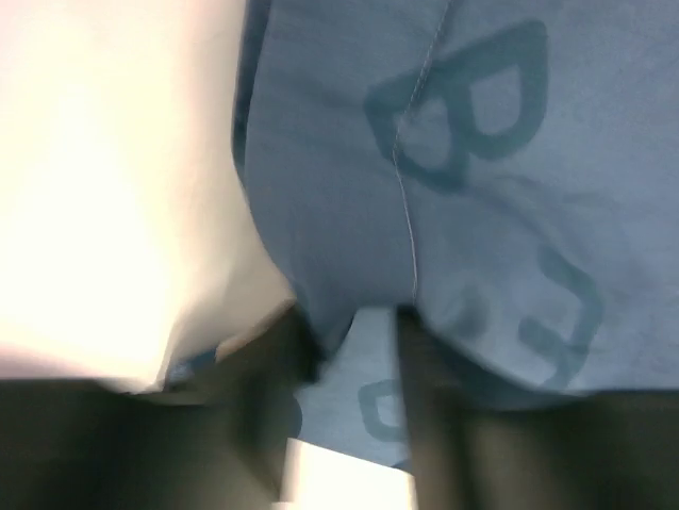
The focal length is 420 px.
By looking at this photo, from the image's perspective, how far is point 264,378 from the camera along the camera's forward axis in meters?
0.083

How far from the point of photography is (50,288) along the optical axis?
0.175 m

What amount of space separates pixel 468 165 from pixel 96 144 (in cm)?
13.4

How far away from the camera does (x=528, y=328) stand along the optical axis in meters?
0.189

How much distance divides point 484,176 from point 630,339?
11.4cm

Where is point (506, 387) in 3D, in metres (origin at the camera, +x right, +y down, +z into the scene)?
(0.029, 0.023, 0.073)

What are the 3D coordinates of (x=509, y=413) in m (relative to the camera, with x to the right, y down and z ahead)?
(0.017, 0.016, 0.042)

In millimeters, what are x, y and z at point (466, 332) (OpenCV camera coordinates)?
(57, 35, 187)

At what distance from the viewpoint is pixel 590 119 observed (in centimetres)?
14.5

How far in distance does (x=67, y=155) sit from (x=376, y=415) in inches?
6.89

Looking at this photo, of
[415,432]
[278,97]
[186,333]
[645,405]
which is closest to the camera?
[645,405]

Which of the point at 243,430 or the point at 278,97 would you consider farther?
the point at 278,97

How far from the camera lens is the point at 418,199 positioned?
0.160m

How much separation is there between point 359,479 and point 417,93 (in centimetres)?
21.0

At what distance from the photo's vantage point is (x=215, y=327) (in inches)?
7.29

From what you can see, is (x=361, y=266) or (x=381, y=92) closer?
(x=381, y=92)

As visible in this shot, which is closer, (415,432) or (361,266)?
(415,432)

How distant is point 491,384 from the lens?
7.4 centimetres

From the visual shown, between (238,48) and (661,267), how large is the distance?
7.34 inches

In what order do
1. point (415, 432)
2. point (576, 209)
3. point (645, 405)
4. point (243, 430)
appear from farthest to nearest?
point (576, 209) > point (415, 432) > point (243, 430) > point (645, 405)

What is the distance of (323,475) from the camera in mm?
236

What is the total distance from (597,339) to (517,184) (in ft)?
0.308

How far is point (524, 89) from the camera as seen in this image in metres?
0.140
